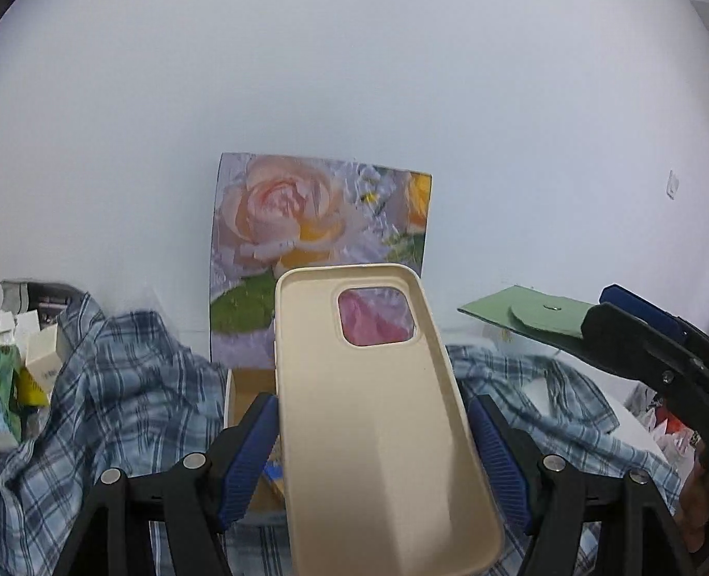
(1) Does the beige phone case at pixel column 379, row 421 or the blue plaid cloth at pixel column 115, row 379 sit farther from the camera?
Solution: The blue plaid cloth
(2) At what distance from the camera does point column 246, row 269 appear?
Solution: 16.0 in
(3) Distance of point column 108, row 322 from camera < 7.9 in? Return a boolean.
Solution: False
